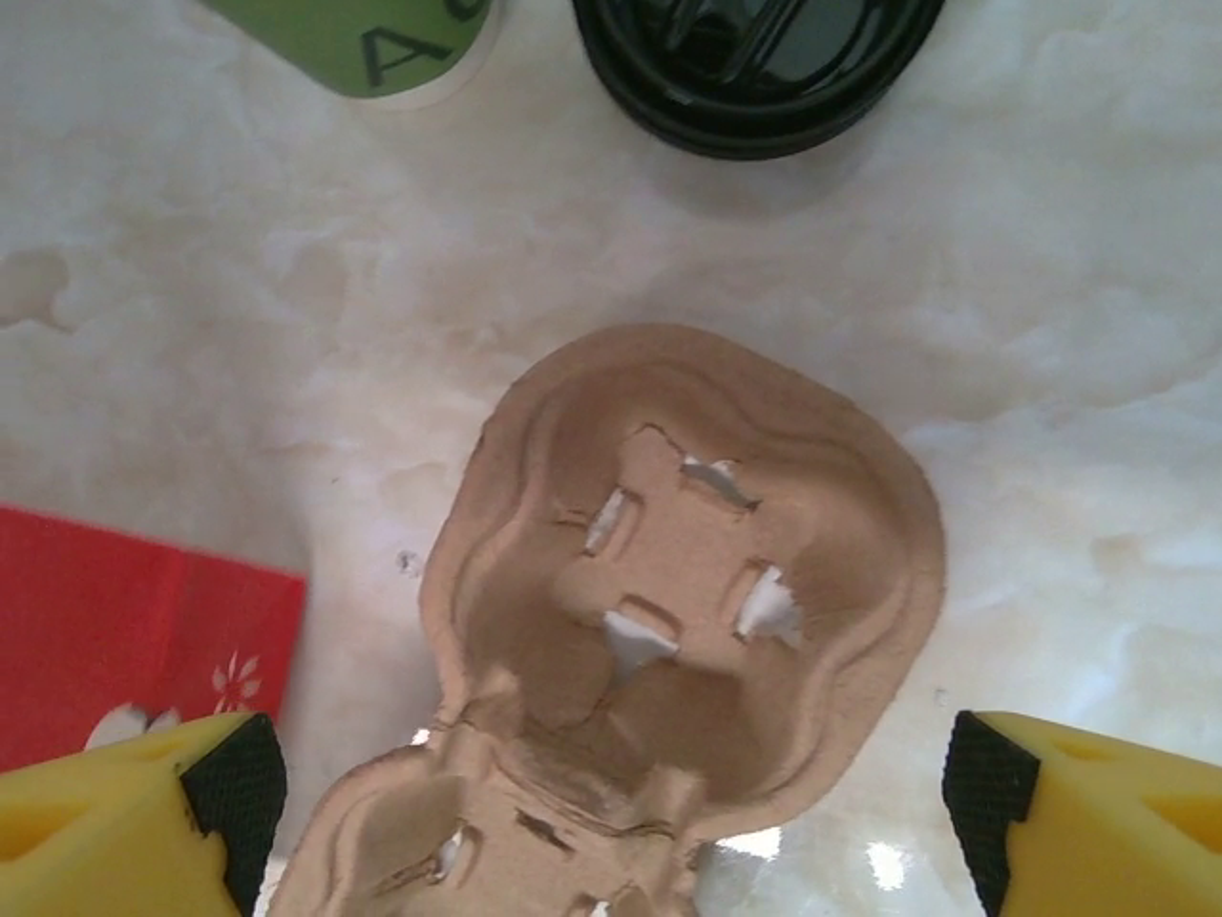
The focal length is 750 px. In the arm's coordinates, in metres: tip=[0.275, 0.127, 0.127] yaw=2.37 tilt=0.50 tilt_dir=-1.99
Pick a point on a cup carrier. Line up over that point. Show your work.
Cup carrier: at (705, 553)
Spot straight below the gripper: (687, 606)
Error right in the image ≈ 0.005 m
Error up in the image ≈ 0.015 m
Image right, in the arm's axes = (cos(yaw), sin(yaw)) = (cos(2.37), sin(2.37)) = (-0.717, 0.697)
Image up, in the arm's axes = (-sin(yaw), cos(yaw)) = (-0.697, -0.717)
Move = error right × image right + error up × image up = 0.005 × (-0.717, 0.697) + 0.015 × (-0.697, -0.717) = (-0.014, -0.007) m
Target = tip + move = (0.275, 0.127) + (-0.014, -0.007) = (0.261, 0.120) m
Distance to move = √((-0.014)² + (-0.007)²) = 0.016 m
Lined up before the move (within 0.02 m)? 0.016 < 0.02, so yes
